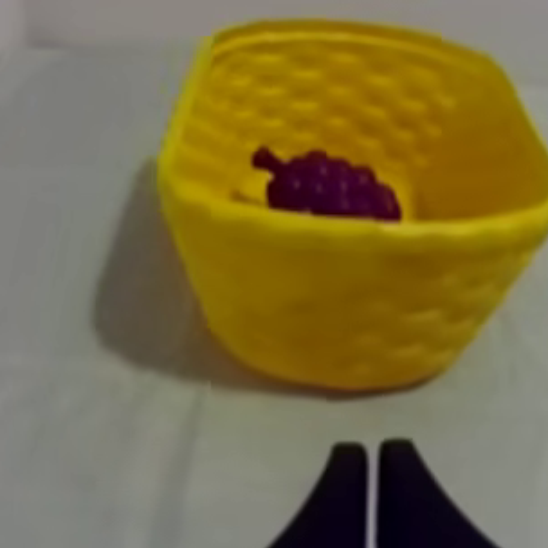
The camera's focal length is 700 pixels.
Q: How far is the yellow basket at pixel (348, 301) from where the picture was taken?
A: 11.9 inches
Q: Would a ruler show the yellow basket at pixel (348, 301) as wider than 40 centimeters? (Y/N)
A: N
